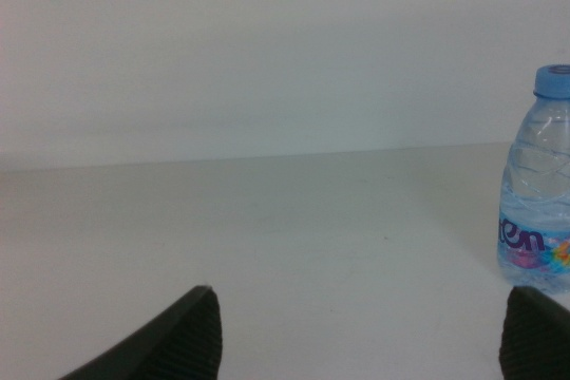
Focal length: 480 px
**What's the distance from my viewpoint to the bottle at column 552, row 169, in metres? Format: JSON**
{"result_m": 0.314}

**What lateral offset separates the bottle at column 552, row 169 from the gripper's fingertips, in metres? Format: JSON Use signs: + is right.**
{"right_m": 0.134}

